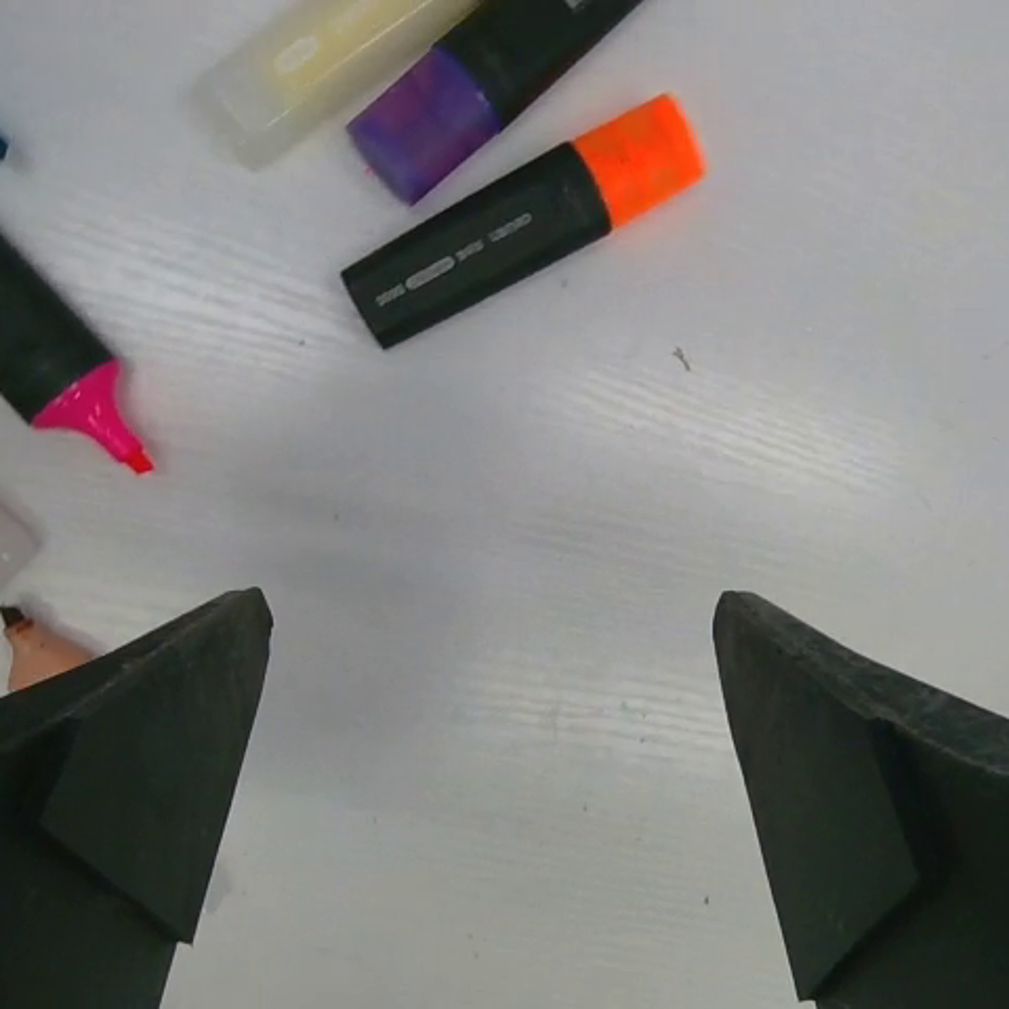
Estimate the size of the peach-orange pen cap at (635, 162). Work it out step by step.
Physical size ≈ 3.0 cm
Edge pixels: (597, 183), (692, 133)
Apparent size = √((692 − 597)² + (183 − 133)²) = 107 px
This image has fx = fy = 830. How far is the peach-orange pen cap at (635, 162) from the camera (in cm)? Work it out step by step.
Depth = focal length × physical size ÷ apparent size = 830 × 3.0 ÷ 107 = 23.3 cm
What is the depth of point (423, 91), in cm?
21.1
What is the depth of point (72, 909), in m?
0.087
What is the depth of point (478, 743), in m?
0.252
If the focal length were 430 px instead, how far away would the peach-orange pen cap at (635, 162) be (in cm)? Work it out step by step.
Depth = focal length × physical size ÷ apparent size = 430 × 3.0 ÷ 107 = 12.1 cm
